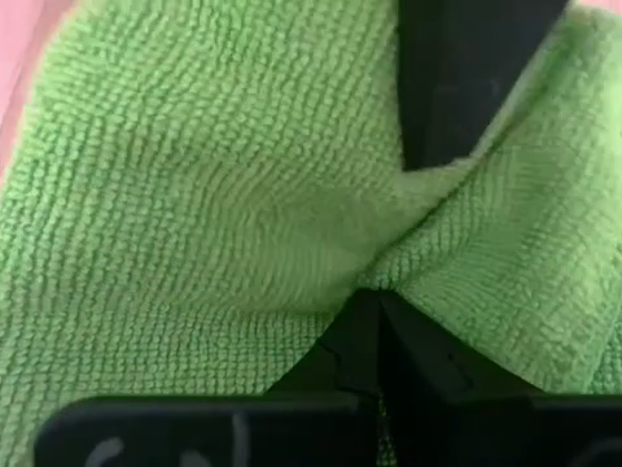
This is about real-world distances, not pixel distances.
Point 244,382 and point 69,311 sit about 4.2 centimeters from each other.
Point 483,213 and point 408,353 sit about 4.7 centimeters from each other.
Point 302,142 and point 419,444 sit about 6.3 centimeters from each other.
